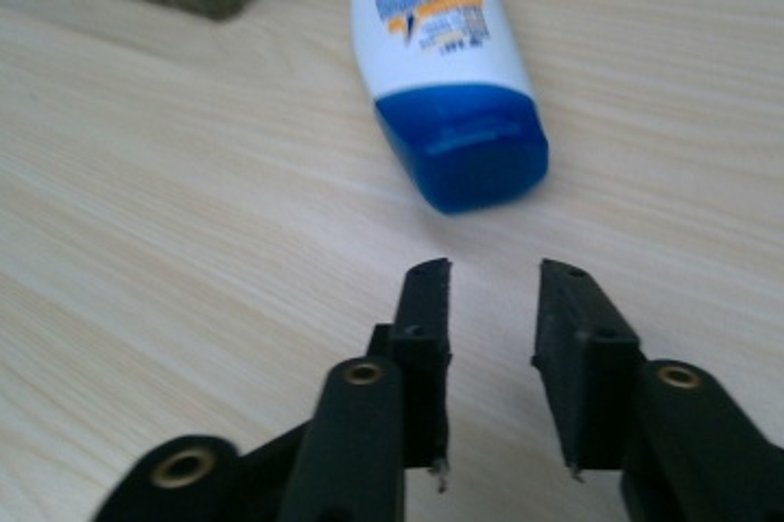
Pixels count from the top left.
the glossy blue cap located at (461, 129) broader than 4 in no
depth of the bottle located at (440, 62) The distance between the lens and the bottle located at (440, 62) is 6.1 in.
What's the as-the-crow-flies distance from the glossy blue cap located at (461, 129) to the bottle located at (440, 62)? The bottle located at (440, 62) lies at a distance from the glossy blue cap located at (461, 129) of about 1.2 in.
